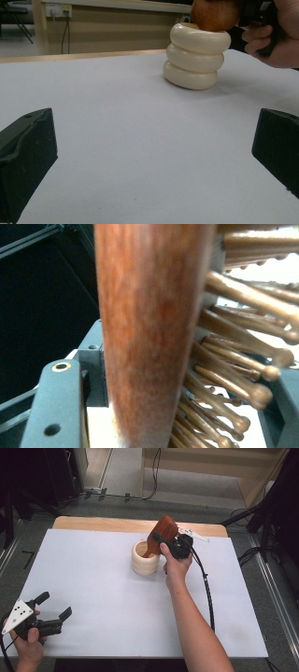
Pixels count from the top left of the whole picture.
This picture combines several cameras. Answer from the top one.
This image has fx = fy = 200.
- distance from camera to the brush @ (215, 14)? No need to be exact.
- 33 cm
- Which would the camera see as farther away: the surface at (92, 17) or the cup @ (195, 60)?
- the surface at (92, 17)
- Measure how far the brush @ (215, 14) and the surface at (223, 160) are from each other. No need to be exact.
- 23 cm
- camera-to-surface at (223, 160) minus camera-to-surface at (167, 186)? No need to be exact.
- 4 cm
